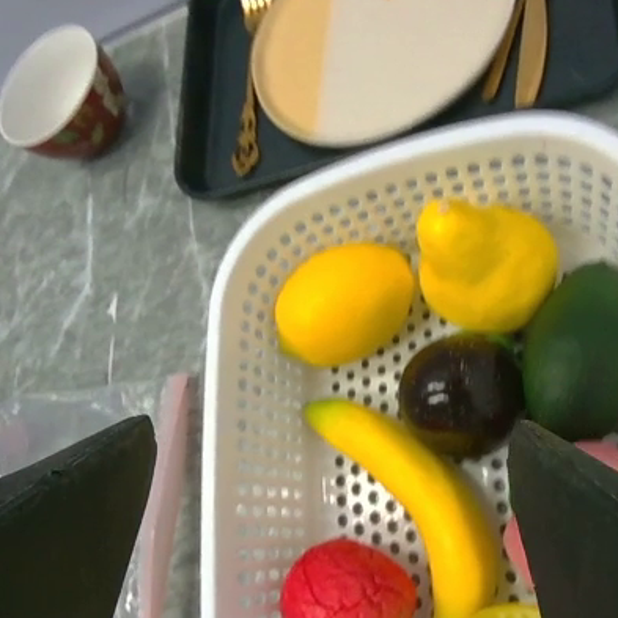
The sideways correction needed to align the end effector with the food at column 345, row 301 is 0.002 m to the right.
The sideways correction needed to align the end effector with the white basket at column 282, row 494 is 0.035 m to the left.
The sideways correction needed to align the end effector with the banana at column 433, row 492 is 0.048 m to the right.
